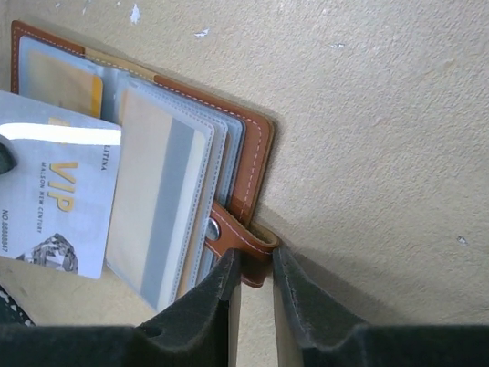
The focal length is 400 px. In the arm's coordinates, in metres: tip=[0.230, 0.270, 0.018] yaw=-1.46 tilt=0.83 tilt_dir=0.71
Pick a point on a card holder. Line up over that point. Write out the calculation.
Card holder: at (71, 76)
Spot straight below the gripper: (256, 255)
Offset right in the picture: about -0.096 m
Offset up in the picture: about 0.070 m
Picture right, in the arm's axes = (cos(yaw), sin(yaw)) = (cos(-1.46), sin(-1.46)) = (0.111, -0.994)
Picture up, in the arm's axes = (-sin(yaw), cos(yaw)) = (0.994, 0.111)
Move = offset right * picture right + offset up * picture up = -0.096 * (0.111, -0.994) + 0.070 * (0.994, 0.111) = (0.059, 0.103) m
New position = tip + move = (0.230, 0.270) + (0.059, 0.103) = (0.289, 0.373) m
Length of the move = sqrt(0.059^2 + 0.103^2) = 0.119 m
Lined up already (within 0.02 m)? 0.119 >= 0.02, so no
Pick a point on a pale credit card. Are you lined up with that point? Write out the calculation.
Pale credit card: at (55, 190)
Spot straight below the gripper: (256, 255)
Offset right in the picture: about -0.099 m
Offset up in the picture: about 0.019 m
Picture right, in the arm's axes = (cos(yaw), sin(yaw)) = (cos(-1.46), sin(-1.46)) = (0.111, -0.994)
Picture up, in the arm's axes = (-sin(yaw), cos(yaw)) = (0.994, 0.111)
Move = offset right * picture right + offset up * picture up = -0.099 * (0.111, -0.994) + 0.019 * (0.994, 0.111) = (0.008, 0.101) m
New position = tip + move = (0.230, 0.270) + (0.008, 0.101) = (0.238, 0.371) m
Length of the move = sqrt(0.008^2 + 0.101^2) = 0.101 m
Lined up (within 0.02 m)? 0.101 >= 0.02, so no
